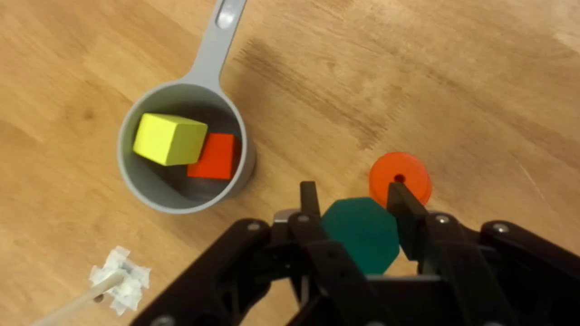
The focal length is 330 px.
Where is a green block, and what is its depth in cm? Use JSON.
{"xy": [363, 233], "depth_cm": 15.4}
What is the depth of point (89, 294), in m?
0.240
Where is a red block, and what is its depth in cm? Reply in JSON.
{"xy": [213, 158], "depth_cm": 23.7}
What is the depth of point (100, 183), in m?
0.280
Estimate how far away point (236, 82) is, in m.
0.275
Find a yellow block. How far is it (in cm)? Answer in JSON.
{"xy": [174, 139], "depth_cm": 21.2}
